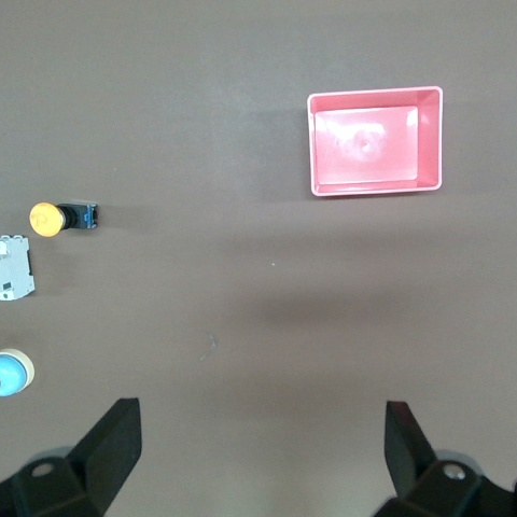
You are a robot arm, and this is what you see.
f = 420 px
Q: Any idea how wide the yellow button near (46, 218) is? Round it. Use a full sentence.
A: The physical width of the yellow button near (46, 218) comes out to 4 cm.
